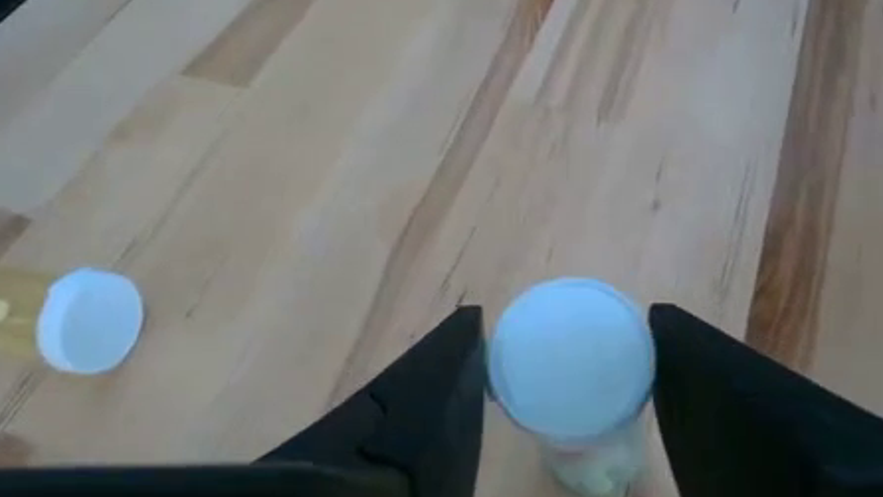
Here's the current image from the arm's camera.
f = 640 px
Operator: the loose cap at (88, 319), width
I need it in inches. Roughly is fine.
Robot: 1
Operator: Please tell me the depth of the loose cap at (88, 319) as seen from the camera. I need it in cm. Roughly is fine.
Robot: 16
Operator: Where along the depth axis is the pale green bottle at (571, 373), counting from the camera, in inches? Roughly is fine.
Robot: 4
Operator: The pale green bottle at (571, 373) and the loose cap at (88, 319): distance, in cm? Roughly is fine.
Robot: 13
